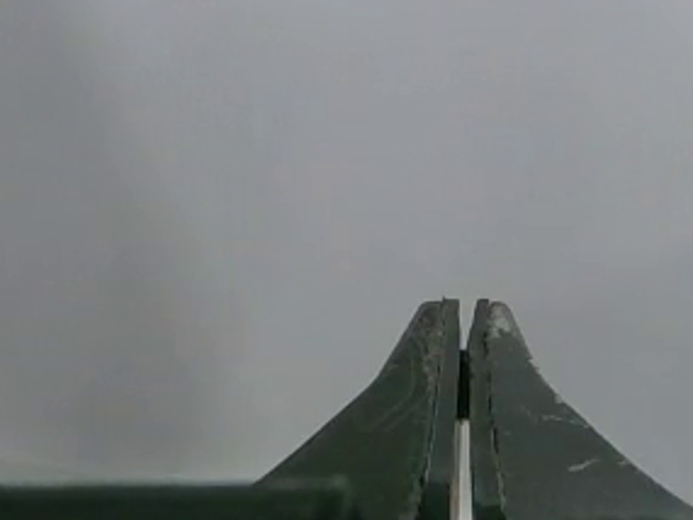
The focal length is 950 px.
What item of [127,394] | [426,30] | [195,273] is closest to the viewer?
[426,30]

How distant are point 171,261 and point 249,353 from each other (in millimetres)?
99

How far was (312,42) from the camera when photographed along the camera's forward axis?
54.1 cm

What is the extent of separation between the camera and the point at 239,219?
0.629m

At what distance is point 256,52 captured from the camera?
1.797 feet

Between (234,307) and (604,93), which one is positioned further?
(234,307)

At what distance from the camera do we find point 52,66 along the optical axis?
0.560m

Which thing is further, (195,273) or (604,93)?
(195,273)

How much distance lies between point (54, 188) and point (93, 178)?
0.087ft

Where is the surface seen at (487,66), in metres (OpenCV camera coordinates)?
(0.082, -0.113, 0.546)

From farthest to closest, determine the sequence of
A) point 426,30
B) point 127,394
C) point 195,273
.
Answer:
point 127,394, point 195,273, point 426,30

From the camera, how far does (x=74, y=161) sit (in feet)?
1.985

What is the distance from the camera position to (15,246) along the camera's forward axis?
0.653m

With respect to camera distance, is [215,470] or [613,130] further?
[215,470]

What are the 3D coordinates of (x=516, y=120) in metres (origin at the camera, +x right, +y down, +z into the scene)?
(0.104, -0.085, 0.568)

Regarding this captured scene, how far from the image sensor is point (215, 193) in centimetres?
61.6

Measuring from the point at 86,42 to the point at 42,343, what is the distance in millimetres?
255

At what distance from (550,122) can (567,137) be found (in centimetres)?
1.6

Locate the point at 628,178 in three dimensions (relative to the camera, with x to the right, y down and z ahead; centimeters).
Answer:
(18.1, -5.2, 59.4)

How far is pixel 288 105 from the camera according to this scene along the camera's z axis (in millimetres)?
569

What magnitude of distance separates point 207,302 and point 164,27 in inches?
8.32

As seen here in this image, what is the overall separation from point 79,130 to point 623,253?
36.0 cm

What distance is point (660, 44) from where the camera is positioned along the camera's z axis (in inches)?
20.87
